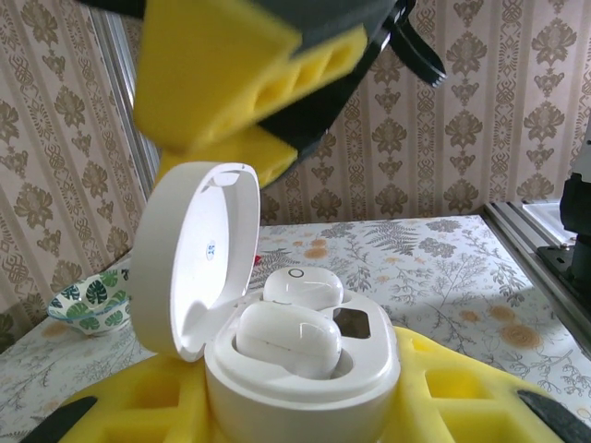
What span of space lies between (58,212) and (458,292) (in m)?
0.64

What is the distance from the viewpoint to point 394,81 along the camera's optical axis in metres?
0.68

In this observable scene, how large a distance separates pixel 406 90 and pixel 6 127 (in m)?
0.66

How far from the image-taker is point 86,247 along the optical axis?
658mm

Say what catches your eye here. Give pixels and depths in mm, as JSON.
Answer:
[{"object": "charging case", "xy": [306, 391], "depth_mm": 56}]

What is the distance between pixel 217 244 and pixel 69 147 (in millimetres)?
677

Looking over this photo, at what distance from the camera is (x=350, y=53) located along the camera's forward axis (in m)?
0.10

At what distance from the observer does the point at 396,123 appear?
2.317 ft

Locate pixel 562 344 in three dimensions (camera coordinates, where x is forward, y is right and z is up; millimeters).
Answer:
(372, 277, -128)

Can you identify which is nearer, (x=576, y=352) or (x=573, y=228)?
(x=576, y=352)

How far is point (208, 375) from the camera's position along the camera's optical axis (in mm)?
63

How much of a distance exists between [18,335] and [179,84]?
62.1cm

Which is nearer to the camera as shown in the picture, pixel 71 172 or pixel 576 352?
pixel 576 352

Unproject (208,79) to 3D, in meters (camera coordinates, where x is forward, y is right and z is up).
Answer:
(0.075, -0.019, 0.030)

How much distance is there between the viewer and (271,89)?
86mm

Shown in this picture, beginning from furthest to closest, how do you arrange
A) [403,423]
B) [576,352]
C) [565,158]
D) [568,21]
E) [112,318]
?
[565,158]
[568,21]
[112,318]
[576,352]
[403,423]

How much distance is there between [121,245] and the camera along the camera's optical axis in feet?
2.46

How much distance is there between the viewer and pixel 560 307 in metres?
0.42
